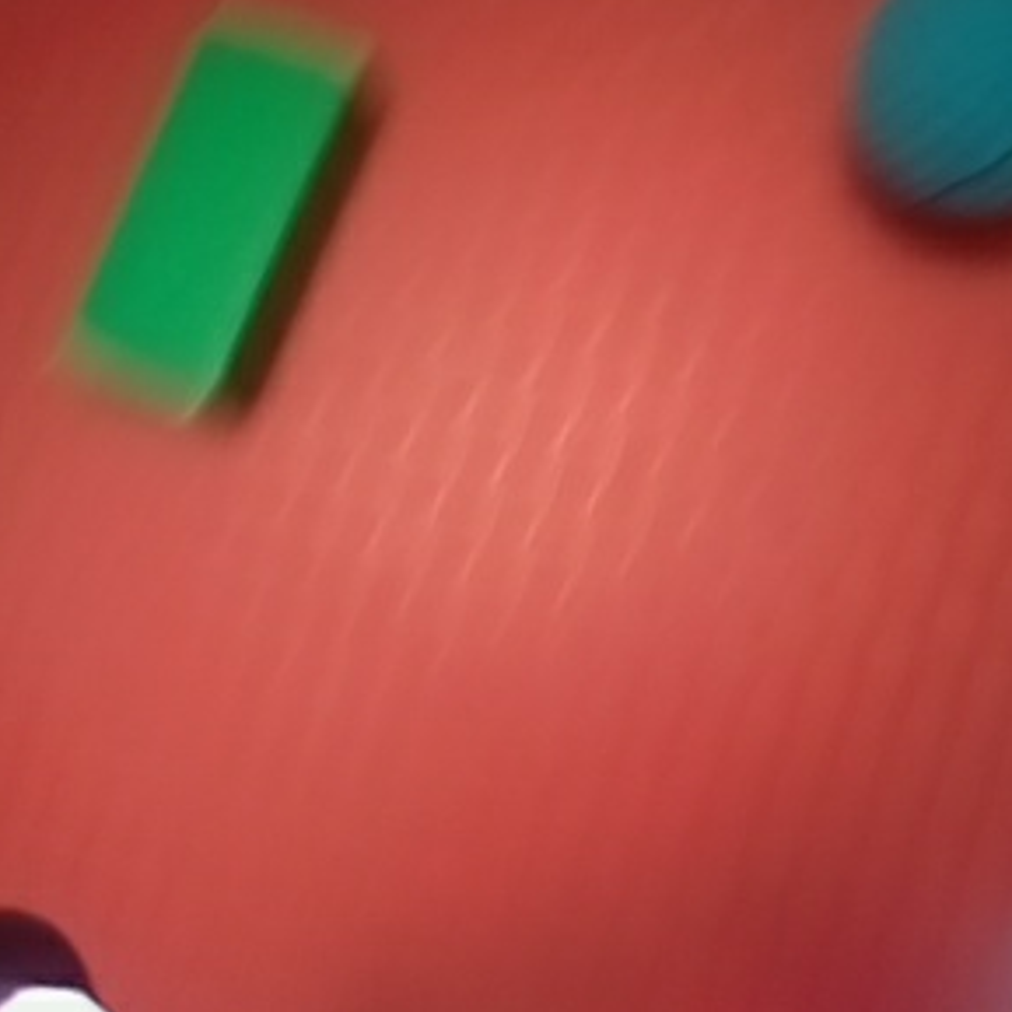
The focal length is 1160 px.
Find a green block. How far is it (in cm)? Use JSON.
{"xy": [264, 99], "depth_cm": 19.7}
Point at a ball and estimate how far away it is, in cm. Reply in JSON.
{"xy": [992, 64], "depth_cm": 16.9}
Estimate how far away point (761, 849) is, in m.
0.193
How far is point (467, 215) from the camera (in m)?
0.203
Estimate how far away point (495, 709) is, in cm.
19.9
